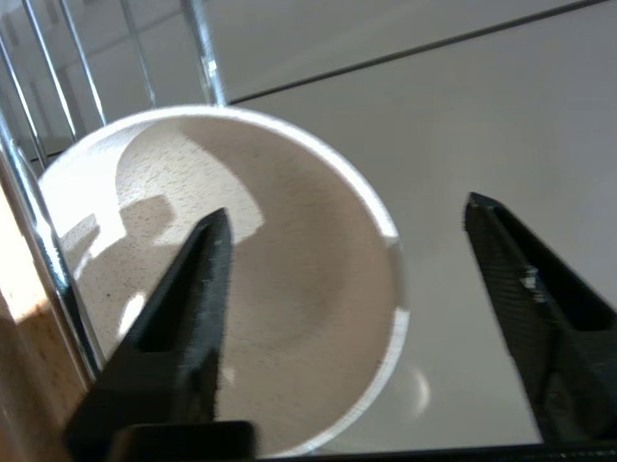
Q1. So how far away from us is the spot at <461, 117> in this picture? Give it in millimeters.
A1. 222 mm

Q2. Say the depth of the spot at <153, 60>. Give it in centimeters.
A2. 30.8 cm

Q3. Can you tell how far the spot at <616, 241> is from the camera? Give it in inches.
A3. 8.1 in

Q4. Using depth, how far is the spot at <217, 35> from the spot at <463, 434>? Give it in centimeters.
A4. 32.5 cm

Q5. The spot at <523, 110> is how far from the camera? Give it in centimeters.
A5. 20.6 cm

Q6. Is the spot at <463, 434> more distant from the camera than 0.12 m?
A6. Yes

